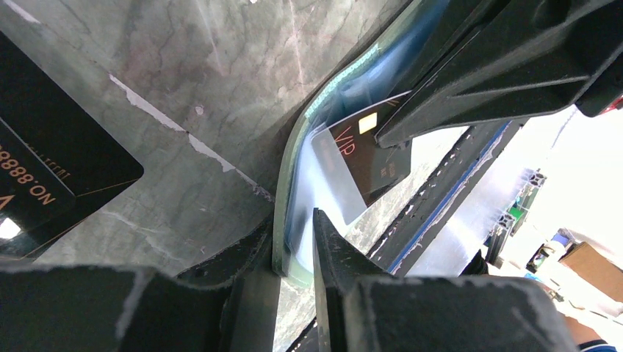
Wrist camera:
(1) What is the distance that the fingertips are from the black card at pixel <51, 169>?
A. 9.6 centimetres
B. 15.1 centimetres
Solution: A.
